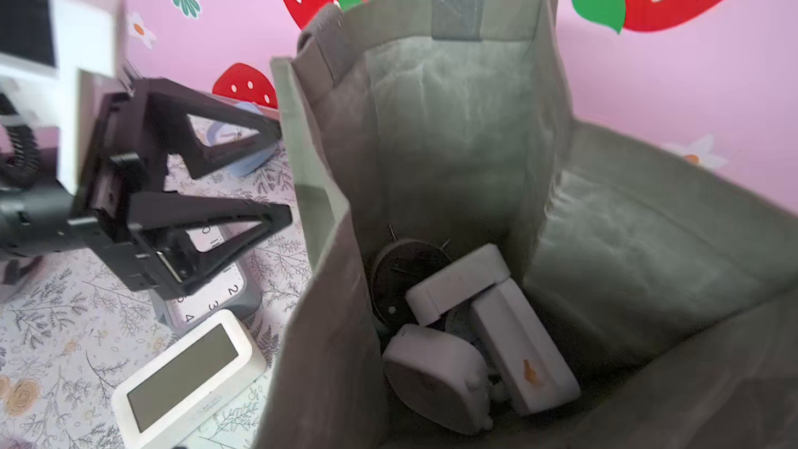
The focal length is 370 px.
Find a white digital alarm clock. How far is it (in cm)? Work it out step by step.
Location: (213, 361)
Edges: (160, 354), (208, 417)
Span in pixels = sqrt((208 - 160)^2 + (417 - 354)^2) = 79 px
Physical span: about 7.9 cm
Distance = focal length * physical span / span in pixels = 370 * 7.9 / 79 = 37.0 cm
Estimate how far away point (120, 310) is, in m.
0.47
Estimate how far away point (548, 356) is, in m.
0.28
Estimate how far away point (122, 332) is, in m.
0.46
